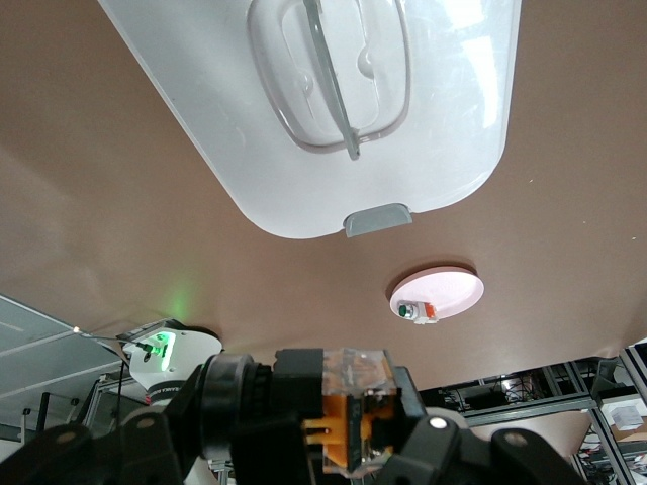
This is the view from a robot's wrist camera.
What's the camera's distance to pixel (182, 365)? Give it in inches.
32.0 in.
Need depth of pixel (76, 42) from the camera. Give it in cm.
37.6 cm.
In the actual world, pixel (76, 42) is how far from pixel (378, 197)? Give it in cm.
32.8 cm.
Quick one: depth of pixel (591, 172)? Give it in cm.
55.4 cm.
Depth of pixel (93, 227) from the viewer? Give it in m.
0.579 m.
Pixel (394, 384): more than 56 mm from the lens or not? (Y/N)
Y.
